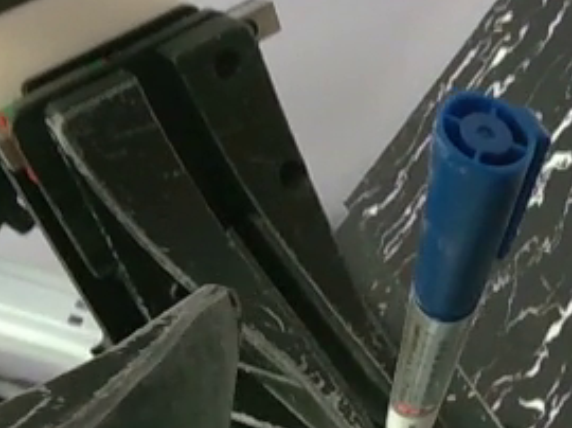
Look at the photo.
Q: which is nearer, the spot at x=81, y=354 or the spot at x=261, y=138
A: spot at x=261, y=138
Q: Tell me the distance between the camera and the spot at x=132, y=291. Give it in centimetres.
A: 22.2
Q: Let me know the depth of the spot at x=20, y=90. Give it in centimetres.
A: 20.8
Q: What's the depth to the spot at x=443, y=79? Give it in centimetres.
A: 76.8
